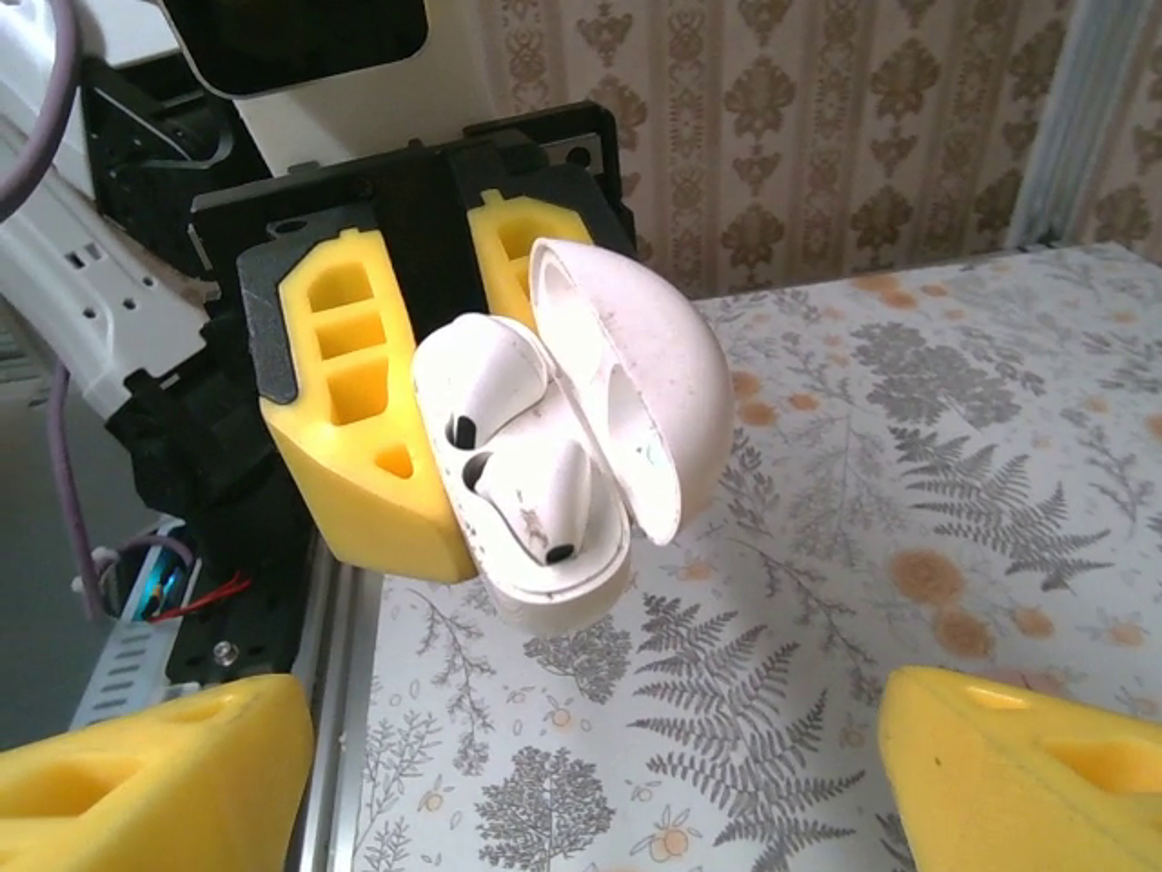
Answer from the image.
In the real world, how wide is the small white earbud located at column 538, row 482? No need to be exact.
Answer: 13 millimetres
